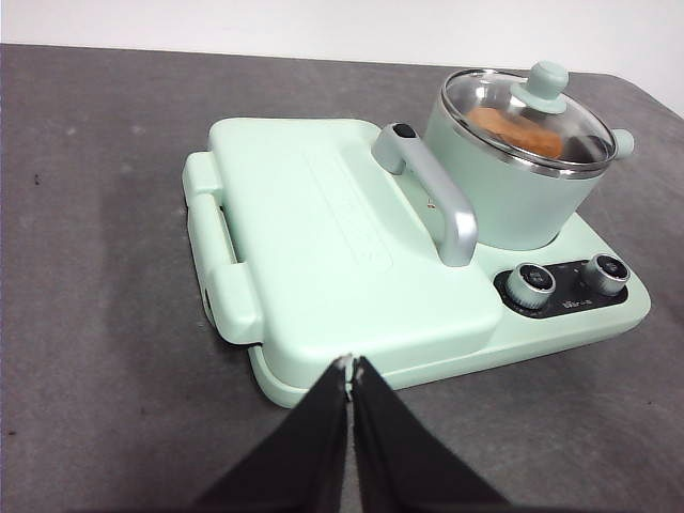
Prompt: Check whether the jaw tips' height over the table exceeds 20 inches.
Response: no

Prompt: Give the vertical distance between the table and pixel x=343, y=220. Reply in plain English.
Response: It's 3.5 inches up.

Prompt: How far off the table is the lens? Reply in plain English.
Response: It's 12.4 inches up.

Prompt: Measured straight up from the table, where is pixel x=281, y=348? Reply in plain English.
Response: Its height is 3.2 inches.

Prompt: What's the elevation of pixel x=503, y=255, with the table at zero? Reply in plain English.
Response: Its height is 2.2 inches.

